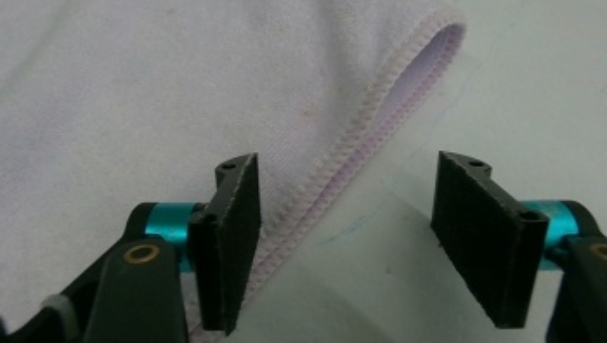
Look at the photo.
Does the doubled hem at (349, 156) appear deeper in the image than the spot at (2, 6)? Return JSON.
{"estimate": false}
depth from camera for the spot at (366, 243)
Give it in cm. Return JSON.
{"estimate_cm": 10.6}
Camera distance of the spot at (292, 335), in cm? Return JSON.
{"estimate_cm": 9.7}
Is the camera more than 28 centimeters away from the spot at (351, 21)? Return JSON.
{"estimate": false}
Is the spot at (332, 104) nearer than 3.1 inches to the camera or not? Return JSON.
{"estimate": false}
